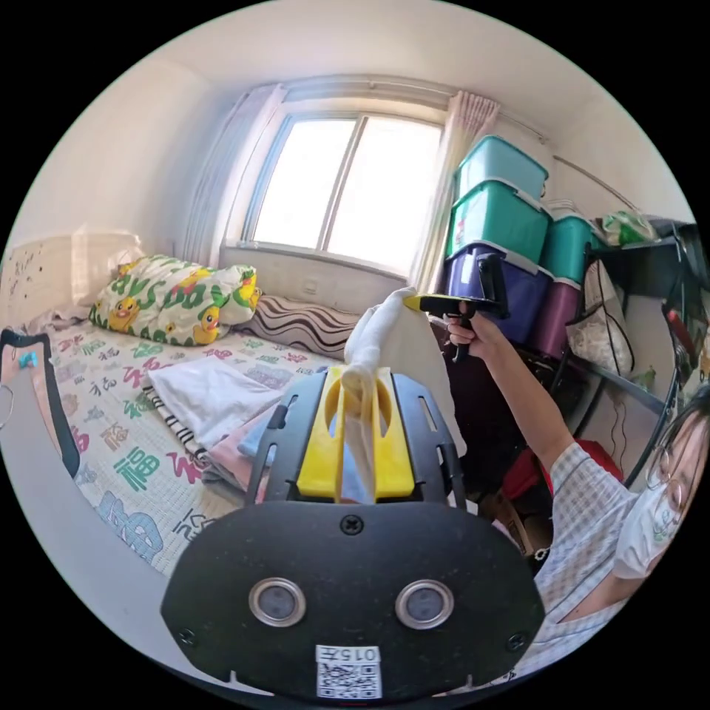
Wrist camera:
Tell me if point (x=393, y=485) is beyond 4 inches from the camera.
no
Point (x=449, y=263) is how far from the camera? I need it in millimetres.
approx. 1132 millimetres
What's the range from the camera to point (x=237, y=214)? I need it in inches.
approx. 59 inches
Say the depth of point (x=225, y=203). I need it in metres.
approx. 1.28 metres
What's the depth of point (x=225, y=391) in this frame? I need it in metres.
approx. 0.57 metres
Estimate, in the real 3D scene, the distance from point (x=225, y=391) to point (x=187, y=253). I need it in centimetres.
approx. 191 centimetres
